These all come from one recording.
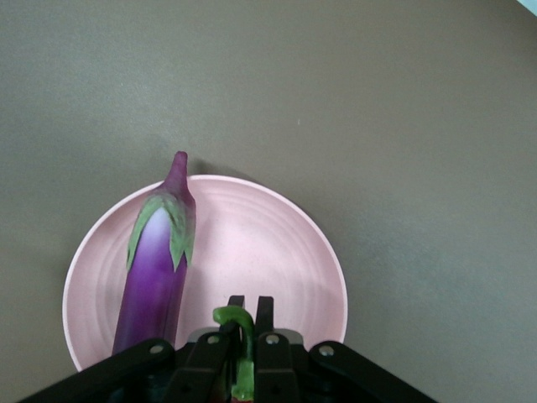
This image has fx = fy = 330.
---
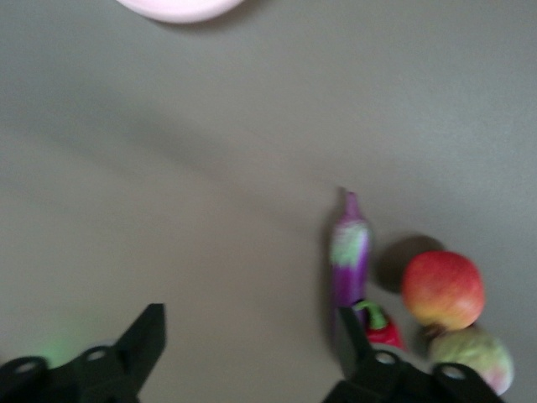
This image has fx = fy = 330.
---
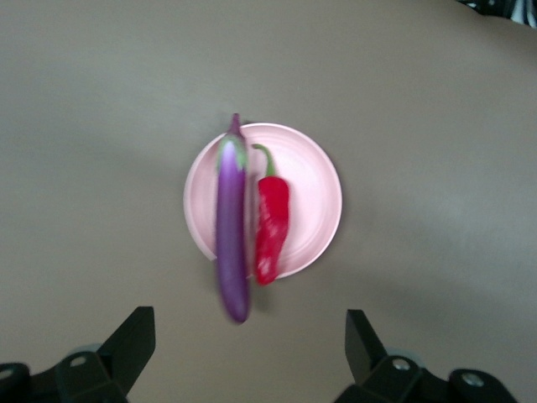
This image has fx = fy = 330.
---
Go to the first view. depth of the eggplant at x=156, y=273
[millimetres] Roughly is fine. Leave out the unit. 189
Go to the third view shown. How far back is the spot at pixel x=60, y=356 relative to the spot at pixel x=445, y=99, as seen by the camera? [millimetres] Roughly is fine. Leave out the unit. 88
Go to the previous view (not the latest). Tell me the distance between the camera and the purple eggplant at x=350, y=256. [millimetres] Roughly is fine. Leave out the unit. 332
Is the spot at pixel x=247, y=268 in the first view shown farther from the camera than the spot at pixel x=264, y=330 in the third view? no
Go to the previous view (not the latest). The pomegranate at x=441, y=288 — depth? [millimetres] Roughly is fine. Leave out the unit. 307
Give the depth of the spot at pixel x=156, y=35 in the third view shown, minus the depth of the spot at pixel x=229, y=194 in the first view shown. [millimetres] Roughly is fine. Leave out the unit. 191
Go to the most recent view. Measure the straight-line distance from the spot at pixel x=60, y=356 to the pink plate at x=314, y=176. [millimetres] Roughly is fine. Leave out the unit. 468
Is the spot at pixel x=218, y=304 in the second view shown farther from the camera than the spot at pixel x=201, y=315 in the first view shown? yes
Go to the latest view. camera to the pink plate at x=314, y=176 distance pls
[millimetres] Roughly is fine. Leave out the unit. 420
